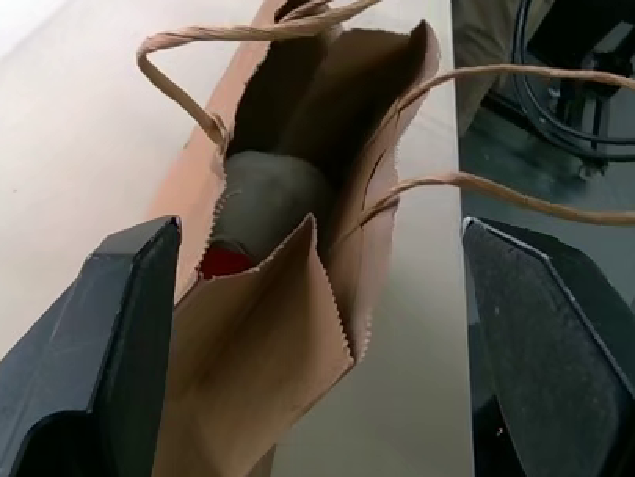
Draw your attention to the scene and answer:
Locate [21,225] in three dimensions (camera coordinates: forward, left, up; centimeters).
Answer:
(30.5, 15.2, 0.7)

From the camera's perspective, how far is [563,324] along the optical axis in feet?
0.237

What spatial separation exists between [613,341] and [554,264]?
1.3cm

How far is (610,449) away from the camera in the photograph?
0.064m

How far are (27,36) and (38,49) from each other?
14 mm

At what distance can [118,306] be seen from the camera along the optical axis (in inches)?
2.69

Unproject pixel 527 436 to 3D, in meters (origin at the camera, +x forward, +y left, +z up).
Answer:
(0.080, -0.027, -0.025)

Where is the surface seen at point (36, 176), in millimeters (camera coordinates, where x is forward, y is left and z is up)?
(326, 155, 34)

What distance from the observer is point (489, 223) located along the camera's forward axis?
0.099 m

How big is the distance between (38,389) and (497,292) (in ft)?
0.208

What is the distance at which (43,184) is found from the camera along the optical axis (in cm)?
32.6

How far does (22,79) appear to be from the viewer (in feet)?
1.191

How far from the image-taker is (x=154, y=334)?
0.080m

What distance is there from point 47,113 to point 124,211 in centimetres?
8.3

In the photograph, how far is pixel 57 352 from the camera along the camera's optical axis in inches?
2.51

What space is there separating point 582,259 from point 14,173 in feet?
1.032

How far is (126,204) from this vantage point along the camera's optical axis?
0.338m
